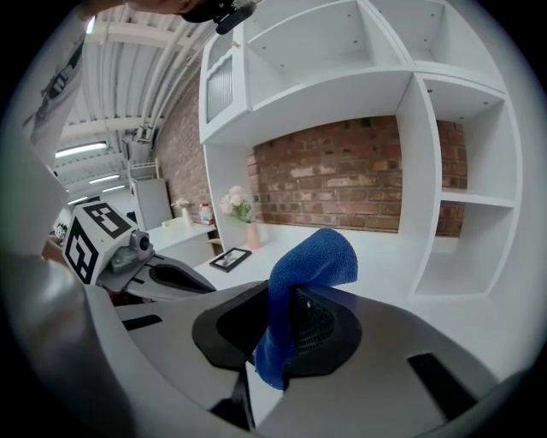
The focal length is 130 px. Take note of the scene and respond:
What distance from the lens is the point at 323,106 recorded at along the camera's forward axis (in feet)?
0.953

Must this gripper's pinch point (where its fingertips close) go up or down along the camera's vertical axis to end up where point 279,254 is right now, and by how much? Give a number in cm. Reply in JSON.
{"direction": "down", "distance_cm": 9.7}

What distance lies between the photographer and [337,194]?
1.738 ft

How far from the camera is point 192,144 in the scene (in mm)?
1066

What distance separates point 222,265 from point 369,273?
51.6 centimetres

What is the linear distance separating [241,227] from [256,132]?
441 millimetres

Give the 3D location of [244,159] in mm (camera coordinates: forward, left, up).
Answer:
(636, 185, 312)

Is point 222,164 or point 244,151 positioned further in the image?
point 244,151

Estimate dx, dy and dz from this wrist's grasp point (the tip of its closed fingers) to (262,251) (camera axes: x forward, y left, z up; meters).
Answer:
(0.455, 0.065, -0.095)

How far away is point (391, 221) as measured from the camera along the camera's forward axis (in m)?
0.432

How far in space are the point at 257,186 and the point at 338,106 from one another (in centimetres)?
57.2

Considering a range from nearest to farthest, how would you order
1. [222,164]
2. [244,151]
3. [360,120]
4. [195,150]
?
[360,120] → [222,164] → [244,151] → [195,150]

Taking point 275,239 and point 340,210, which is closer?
point 340,210

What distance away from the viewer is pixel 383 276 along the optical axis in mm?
305

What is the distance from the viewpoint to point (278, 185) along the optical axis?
2.220 ft

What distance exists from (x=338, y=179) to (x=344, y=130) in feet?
0.677

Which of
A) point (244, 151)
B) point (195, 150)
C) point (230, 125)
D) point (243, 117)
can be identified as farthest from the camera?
point (195, 150)

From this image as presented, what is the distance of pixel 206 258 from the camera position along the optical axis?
101.7cm

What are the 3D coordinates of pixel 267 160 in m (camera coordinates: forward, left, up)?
(0.666, 0.060, 0.317)

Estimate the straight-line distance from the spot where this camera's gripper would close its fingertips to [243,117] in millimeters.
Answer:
426

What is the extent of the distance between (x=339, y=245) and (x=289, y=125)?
1.587ft

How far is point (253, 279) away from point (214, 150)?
543mm

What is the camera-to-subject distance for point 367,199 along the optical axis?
468mm

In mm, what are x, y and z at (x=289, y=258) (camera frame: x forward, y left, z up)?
(99, -8, -32)

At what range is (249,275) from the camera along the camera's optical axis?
407mm

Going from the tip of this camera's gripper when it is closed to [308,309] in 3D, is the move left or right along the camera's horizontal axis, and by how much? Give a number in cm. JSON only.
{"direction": "right", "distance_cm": 2.7}

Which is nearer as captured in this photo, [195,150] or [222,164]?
[222,164]
